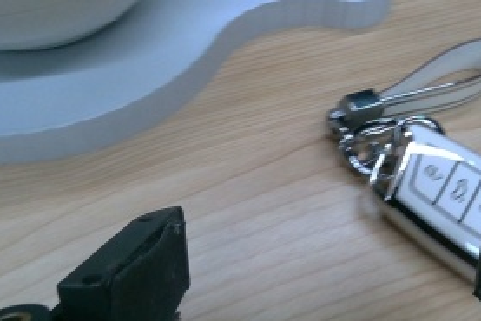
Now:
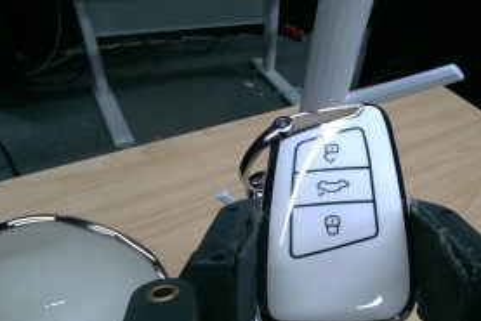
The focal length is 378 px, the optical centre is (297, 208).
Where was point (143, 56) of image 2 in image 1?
out of view
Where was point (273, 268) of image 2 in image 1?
moved
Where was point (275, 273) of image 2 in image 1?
moved
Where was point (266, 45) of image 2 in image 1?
out of view
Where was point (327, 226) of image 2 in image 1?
moved
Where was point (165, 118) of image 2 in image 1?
out of view
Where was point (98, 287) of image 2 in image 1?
out of view
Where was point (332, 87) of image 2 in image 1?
out of view
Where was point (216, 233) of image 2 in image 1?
on the gripper
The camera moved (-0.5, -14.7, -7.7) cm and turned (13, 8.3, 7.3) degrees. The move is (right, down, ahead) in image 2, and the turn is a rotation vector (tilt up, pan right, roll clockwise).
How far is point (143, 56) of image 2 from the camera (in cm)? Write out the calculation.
In image 1: out of view, so can't triangulate
Depth by eye ≈ 180.5 cm
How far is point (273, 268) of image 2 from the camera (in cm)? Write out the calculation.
In image 1: it moved, so can't triangulate
Depth by eye ≈ 9.7 cm
